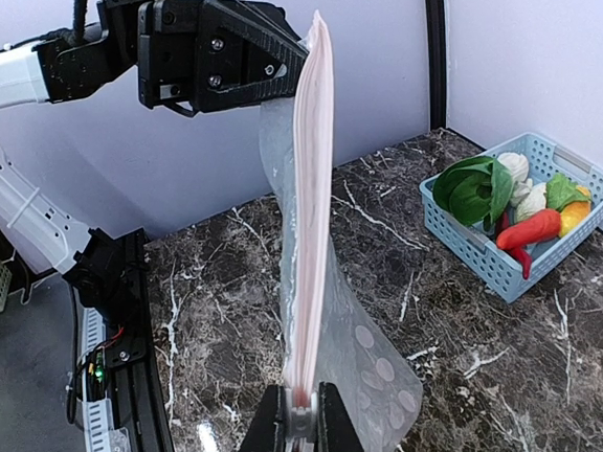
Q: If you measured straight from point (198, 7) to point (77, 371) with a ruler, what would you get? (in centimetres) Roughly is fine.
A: 52 cm
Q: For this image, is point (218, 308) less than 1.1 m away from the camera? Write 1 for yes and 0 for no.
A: 1
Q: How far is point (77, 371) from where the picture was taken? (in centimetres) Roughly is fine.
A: 44 cm
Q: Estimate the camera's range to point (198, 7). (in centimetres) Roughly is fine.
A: 16 cm
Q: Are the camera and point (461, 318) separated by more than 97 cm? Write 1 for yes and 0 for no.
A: 0
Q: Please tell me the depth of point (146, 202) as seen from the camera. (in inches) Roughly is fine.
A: 26 in
